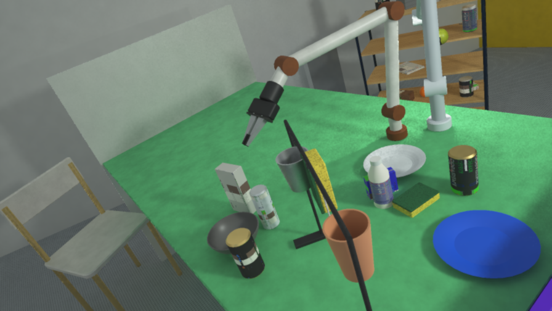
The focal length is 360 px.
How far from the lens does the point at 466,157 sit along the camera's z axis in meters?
0.90

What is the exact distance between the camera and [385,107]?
1258 mm

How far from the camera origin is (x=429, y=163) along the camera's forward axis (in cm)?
111.8

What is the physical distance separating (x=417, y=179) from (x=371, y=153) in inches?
7.76

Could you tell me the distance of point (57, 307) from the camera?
2.29m

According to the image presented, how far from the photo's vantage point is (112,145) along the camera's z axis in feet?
6.62

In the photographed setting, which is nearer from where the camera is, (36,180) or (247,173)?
(247,173)

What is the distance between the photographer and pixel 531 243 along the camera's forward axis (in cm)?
75.9

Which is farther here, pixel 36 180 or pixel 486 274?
pixel 36 180

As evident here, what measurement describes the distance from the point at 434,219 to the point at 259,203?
464 millimetres

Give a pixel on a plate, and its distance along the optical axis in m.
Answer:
[487,244], 0.804 m

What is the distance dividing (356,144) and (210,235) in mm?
629

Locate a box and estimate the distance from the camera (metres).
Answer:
[236, 187], 1.127 metres

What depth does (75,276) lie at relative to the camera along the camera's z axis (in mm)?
2512

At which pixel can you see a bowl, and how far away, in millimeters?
[228,226], 1114 millimeters

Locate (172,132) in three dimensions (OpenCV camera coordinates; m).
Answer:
(-0.593, -0.129, 2.084)

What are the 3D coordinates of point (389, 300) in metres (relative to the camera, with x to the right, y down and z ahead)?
(0.238, 0.305, 0.763)

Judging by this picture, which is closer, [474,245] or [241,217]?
[474,245]

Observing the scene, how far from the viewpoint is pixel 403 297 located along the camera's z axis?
760 mm

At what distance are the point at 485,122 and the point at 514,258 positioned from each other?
1.976 ft

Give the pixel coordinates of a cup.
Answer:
[361, 242]
